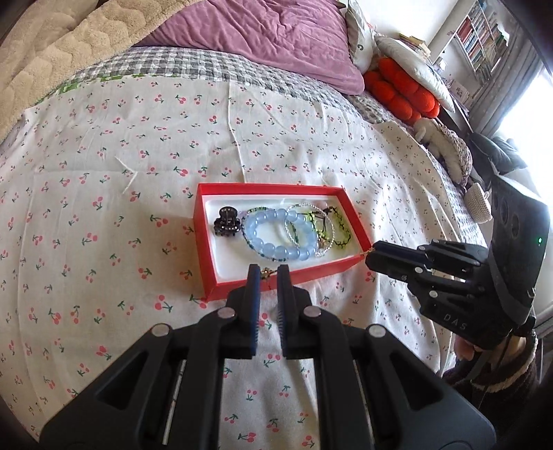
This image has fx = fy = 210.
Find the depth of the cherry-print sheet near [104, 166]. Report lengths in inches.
7.6
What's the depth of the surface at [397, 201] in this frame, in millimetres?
410
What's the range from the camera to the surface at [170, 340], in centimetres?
6.2
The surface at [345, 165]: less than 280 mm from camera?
nope
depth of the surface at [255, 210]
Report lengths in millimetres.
207
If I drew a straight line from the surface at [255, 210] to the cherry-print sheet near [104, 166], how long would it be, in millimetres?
191
